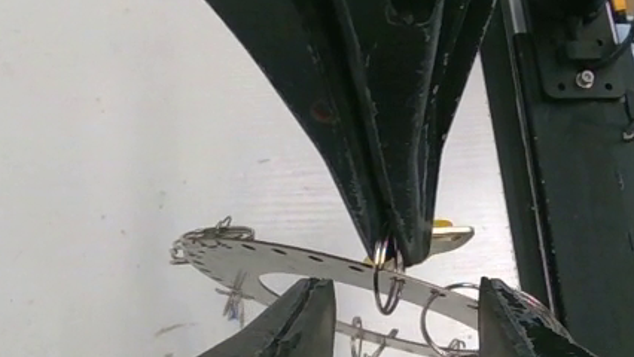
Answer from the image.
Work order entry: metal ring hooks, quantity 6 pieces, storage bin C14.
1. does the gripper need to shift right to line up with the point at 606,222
yes
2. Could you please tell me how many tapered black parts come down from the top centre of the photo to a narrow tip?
There is one.
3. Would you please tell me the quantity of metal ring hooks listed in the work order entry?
6 pieces
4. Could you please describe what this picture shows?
A close view of dark gripper fingers near a flat, curved metal piece with holes and several metal rings or hooks, with a tapered black part above it and a pale surface behind.
